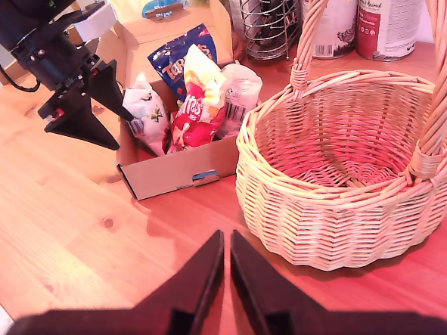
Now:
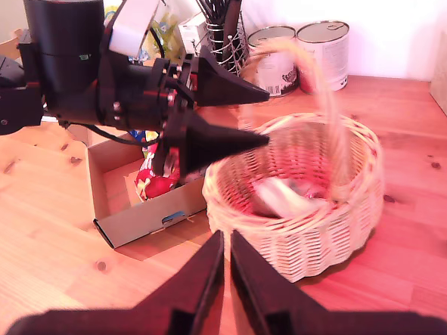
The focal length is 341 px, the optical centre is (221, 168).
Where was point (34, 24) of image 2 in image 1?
out of view
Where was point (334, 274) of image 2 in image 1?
[381, 270]
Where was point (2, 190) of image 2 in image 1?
[20, 133]
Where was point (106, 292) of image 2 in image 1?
[109, 252]
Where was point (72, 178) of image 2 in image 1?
hidden
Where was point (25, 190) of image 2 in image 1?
[42, 134]
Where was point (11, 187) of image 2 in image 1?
[29, 131]
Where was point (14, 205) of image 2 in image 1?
[29, 149]
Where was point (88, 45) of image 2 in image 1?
moved
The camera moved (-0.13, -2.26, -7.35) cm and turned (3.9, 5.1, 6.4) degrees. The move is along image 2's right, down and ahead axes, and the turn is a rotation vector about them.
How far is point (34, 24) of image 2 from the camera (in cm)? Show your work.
In image 1: out of view, so can't triangulate
Depth ~ 26.6 cm
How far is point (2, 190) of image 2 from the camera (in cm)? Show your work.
In image 1: (20, 133)
Lens distortion: small
With the camera's turn undone = (20, 133) rotated by (-3.9, -5.1, -6.4) degrees = (-24, 181)
Shift in x = -24 - 2 = -26 px
Pixels from centre = -24 - 221 = -245 px
Depth = (focal length * move right - pixels from centre * move ahead) / shift = (341 * (-0.13) - (-245) * (-7.35)) / (-26) = (-44.33 - 1800.75) / (-26) = -1845.08 / (-26) = 71.0 cm
